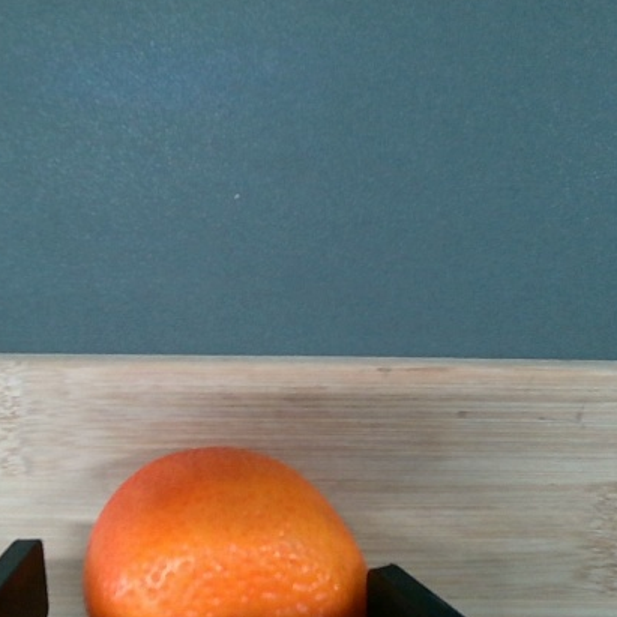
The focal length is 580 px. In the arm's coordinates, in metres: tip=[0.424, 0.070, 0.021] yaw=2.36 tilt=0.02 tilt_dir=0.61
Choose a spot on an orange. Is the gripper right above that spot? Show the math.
Orange: pixel (224, 575)
Going straight down, the gripper lands at: (215, 576)
Offset right in the image: about 0.006 m
Offset up in the image: about 0.020 m
Image right, in the arm's axes = (cos(yaw), sin(yaw)) = (cos(2.36), sin(2.36)) = (-0.710, 0.704)
Image up, in the arm's axes = (-sin(yaw), cos(yaw)) = (-0.704, -0.710)
Move = offset right * image right + offset up * image up = 0.006 * (-0.710, 0.704) + 0.020 * (-0.704, -0.710) = (-0.018, -0.010) m
New position = tip + move = (0.424, 0.070) + (-0.018, -0.010) = (0.406, 0.060) m
Distance to move = sqrt((-0.018)^2 + (-0.010)^2) = 0.021 m
Lined up (within 0.02 m)? 0.021 >= 0.02, so no
